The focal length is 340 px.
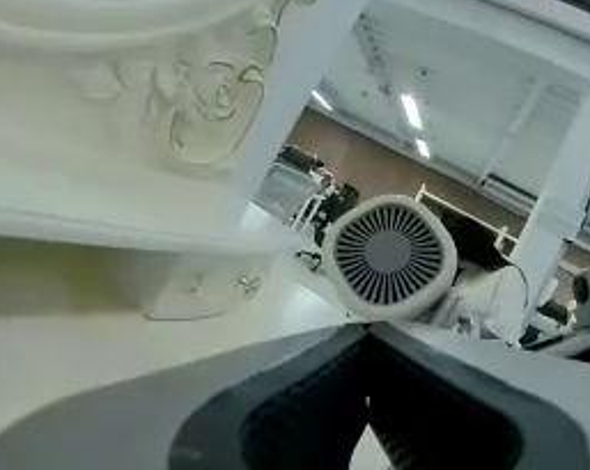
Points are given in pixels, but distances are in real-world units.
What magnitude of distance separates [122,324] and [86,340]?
38 millimetres

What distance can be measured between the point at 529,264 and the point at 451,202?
3457mm

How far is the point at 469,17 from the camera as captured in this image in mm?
1927

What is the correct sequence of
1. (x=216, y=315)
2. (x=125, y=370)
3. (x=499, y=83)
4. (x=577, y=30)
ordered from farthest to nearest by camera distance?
(x=499, y=83), (x=577, y=30), (x=216, y=315), (x=125, y=370)

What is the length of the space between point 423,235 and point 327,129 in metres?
5.70

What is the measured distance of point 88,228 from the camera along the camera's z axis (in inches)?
7.06

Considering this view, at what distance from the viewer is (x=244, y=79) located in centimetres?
36.3

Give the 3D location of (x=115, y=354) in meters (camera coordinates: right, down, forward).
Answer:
(-0.123, 0.084, 0.236)

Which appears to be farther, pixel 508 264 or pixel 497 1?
pixel 497 1

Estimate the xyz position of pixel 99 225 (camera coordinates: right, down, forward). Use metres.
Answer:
(-0.107, -0.002, 0.186)

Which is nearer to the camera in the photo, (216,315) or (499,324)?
(216,315)

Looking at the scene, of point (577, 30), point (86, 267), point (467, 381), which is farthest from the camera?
point (577, 30)

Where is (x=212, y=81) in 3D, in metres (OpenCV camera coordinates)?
(-0.086, -0.148, 0.320)

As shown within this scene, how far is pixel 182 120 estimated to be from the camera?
0.33m

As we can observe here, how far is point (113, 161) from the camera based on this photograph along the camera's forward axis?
0.30 m

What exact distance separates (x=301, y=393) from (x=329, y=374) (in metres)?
0.01

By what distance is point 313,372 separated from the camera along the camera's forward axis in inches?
3.28

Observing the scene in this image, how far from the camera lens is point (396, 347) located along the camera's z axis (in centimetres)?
9.1

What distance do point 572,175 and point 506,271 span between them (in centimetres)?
112.1

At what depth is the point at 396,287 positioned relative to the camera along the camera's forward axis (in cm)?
17.1

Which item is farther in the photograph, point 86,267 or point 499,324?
point 499,324

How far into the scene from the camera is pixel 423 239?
17.3cm

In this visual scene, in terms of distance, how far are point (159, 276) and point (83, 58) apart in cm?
17.3
